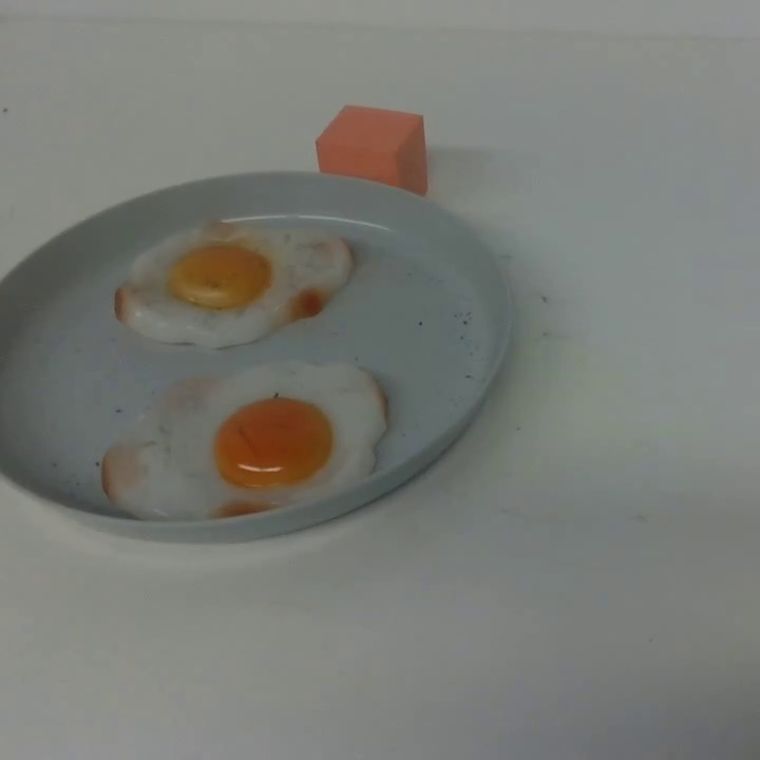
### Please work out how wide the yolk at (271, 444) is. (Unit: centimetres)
Somewhere near 3.6 cm.

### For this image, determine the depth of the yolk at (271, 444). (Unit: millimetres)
Close to 298 mm.

